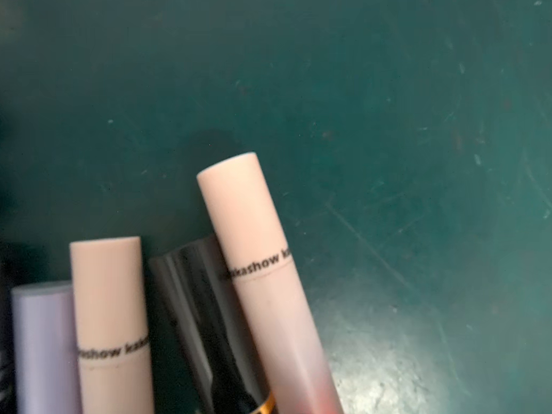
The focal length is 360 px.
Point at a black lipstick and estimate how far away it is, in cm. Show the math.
Location: (191, 270)
Opposite edges: (199, 398), (264, 374)
Apparent size = √((264 − 199)² + (398 − 374)²) = 69 px
Physical size ≈ 1.8 cm
Depth = focal length × physical size ÷ apparent size = 360 × 1.8 ÷ 69 = 9.4 cm
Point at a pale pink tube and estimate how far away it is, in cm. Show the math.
Location: (234, 186)
Opposite edges: (250, 328), (309, 307)
Apparent size = √((309 − 250)² + (328 − 307)²) = 63 px
Physical size ≈ 1.7 cm
Depth = focal length × physical size ÷ apparent size = 360 × 1.7 ÷ 63 = 9.7 cm
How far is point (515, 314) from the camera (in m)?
0.125
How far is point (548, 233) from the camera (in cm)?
12.5
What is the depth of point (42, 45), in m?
0.106
